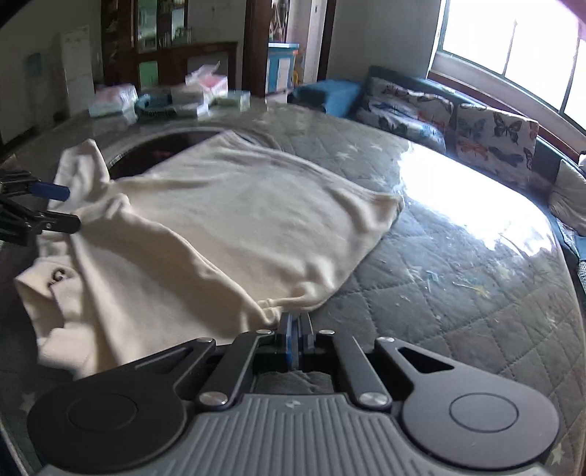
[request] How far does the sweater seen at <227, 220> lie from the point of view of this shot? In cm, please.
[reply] 25.3 centimeters
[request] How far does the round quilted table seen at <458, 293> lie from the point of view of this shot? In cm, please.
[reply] 21.9 centimeters
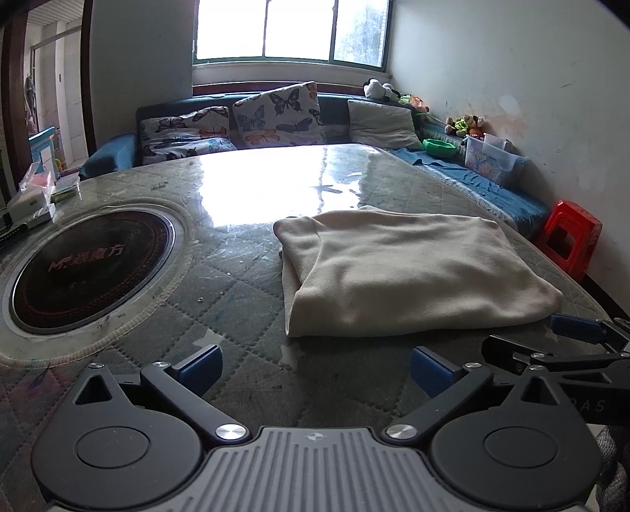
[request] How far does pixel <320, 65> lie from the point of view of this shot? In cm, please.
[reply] 232.9 centimeters
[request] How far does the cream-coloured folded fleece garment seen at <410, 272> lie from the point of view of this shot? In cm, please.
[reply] 23.2 centimeters
